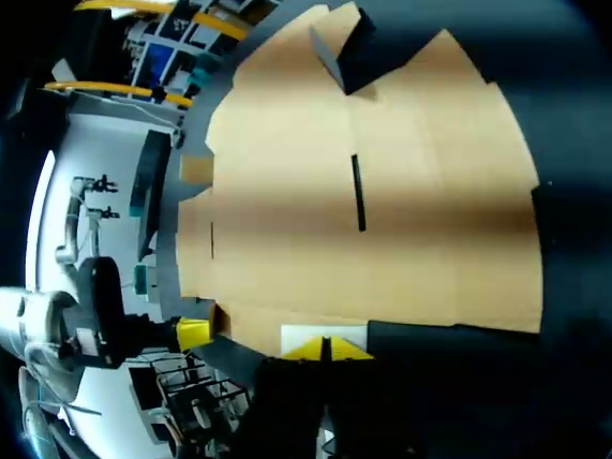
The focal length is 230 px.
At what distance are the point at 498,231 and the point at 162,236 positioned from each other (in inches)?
26.46

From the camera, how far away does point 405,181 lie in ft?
0.321

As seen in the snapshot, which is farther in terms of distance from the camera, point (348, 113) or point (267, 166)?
point (267, 166)

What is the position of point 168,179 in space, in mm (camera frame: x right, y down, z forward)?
(-417, -159, 579)

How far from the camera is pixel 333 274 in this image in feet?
0.399

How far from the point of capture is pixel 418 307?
8.5 cm

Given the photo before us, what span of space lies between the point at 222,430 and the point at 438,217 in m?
3.196

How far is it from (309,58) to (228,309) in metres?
0.257

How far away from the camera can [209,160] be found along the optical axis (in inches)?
10.43

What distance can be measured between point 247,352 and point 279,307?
73mm

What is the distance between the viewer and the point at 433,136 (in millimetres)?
89

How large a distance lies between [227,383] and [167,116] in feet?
12.118

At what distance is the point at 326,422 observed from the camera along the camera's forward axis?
10.9 centimetres

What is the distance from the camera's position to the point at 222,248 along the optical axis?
22.8 centimetres

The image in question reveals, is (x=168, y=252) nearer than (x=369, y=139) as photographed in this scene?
No

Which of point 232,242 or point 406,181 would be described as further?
point 232,242

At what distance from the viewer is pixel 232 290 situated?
204 millimetres

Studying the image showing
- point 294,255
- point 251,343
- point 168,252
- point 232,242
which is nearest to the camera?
point 294,255

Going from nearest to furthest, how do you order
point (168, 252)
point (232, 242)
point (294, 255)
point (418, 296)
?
point (418, 296) < point (294, 255) < point (232, 242) < point (168, 252)

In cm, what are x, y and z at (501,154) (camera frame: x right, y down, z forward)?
(8.0, -3.4, 6.4)

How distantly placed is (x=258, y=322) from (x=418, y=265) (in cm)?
13.1

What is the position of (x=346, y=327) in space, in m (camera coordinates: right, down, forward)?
(0.021, 0.052, 0.110)

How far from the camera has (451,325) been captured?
73mm
